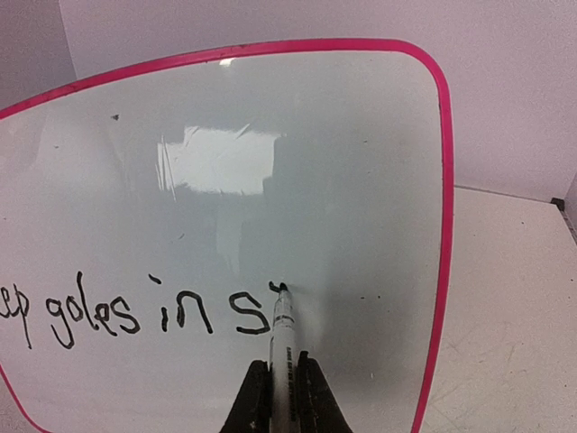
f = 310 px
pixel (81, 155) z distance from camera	13.7 cm
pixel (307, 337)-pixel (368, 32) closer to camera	pixel (307, 337)
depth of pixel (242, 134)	13.4 cm
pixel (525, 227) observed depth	38.6 cm
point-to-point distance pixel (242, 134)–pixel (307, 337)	10.6 cm
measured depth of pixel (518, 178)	45.5 cm
